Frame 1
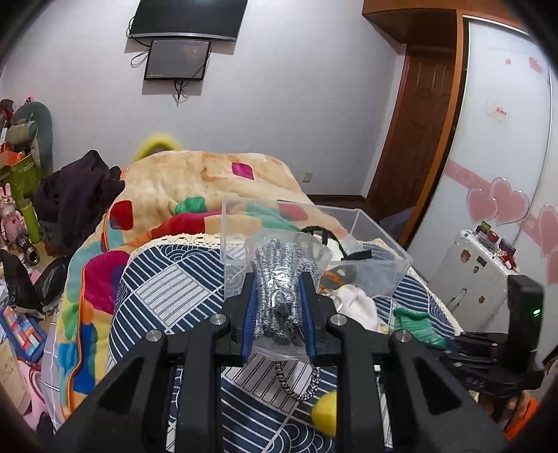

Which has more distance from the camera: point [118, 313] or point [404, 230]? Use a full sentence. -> Between point [404, 230] and point [118, 313], the more distant from the lens is point [404, 230].
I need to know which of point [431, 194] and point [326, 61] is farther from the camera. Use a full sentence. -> Given point [431, 194] and point [326, 61], the farther one from the lens is point [326, 61].
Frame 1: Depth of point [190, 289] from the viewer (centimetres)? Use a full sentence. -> The depth of point [190, 289] is 23.8 cm.
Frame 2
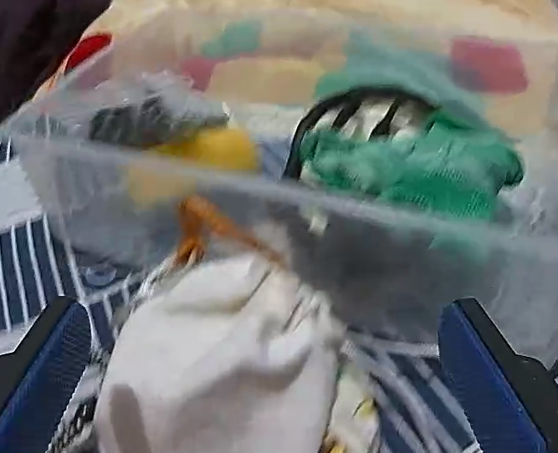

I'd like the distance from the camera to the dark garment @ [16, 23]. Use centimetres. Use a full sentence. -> The dark garment @ [16, 23] lies at roughly 65.2 cm from the camera.
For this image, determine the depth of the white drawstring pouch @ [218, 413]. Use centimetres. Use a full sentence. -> The white drawstring pouch @ [218, 413] appears at a camera distance of 14.2 cm.
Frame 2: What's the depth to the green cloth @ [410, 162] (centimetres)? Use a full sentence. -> Relative to the camera, the green cloth @ [410, 162] sits at a depth of 18.5 cm.
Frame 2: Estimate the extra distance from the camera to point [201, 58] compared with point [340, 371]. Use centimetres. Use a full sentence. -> Depth-wise, point [201, 58] exceeds point [340, 371] by 18.0 cm.
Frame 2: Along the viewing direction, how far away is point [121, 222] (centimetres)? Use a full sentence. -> Looking through the camera, point [121, 222] is about 22.3 cm away.
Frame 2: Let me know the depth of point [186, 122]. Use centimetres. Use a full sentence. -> The estimated depth of point [186, 122] from the camera is 24.2 cm.
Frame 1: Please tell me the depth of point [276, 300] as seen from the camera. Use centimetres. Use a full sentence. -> Point [276, 300] lies at roughly 11.1 cm from the camera.
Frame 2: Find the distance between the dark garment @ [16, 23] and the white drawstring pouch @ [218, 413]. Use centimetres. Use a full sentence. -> A string stretched from the dark garment @ [16, 23] to the white drawstring pouch @ [218, 413] would measure 72.0 cm.
